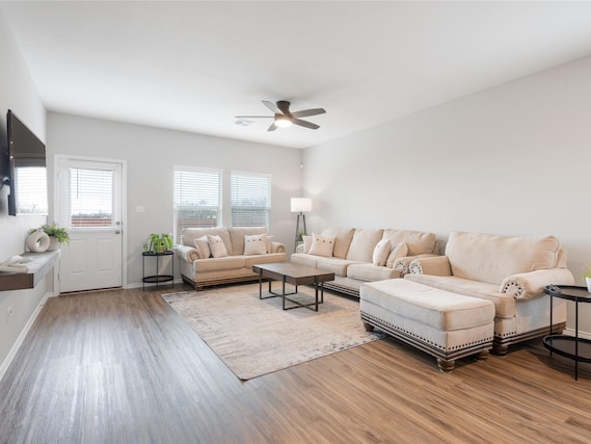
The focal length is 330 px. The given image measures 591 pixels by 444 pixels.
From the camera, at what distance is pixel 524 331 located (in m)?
2.90

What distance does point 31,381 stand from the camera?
2474 millimetres

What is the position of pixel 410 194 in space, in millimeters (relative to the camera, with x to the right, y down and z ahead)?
(1827, -427, 5077)

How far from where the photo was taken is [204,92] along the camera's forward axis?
4.13m

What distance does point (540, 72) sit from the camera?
3467 millimetres

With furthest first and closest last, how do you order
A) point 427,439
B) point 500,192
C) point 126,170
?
1. point 126,170
2. point 500,192
3. point 427,439

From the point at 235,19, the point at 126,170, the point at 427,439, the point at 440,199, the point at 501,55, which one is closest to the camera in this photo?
the point at 427,439

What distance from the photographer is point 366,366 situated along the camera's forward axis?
8.76 feet

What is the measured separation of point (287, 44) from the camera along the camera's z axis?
2.97 m

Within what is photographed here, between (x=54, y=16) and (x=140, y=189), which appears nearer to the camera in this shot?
(x=54, y=16)

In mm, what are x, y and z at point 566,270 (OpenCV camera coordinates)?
(2635, 474, 3074)

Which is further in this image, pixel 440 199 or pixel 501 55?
pixel 440 199

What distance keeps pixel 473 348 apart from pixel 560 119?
8.51 ft

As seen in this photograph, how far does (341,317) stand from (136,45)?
11.6 feet

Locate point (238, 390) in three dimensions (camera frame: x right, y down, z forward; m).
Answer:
(-0.40, 1.19, 2.32)

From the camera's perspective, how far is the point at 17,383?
2435mm

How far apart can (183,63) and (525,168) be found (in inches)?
154

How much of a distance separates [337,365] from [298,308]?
1603 mm

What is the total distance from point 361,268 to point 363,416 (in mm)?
2655

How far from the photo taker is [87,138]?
17.3 feet

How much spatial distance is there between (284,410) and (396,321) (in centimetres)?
137

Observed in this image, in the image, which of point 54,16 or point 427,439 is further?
point 54,16

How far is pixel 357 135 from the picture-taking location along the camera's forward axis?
6063mm
